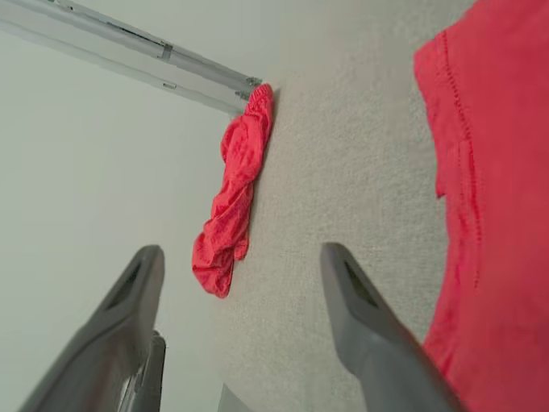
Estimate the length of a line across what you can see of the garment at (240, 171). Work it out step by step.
Actual size ≈ 27.7 cm
Endpoints: (208, 292), (264, 84)
Size in pixels = √((264 - 208)² + (292 - 84)²) = 215 px
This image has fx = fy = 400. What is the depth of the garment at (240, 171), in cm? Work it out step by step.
Distance from the camera = focal length · actual size / size in pixels = 400 · 27.7 / 215 = 51.5 cm
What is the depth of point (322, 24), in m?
0.437
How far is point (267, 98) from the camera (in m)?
0.498
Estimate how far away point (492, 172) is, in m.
0.157
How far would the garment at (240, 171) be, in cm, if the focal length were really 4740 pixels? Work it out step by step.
Distance from the camera = focal length · actual size / size in pixels = 4740 · 27.7 / 215 = 610.7 cm
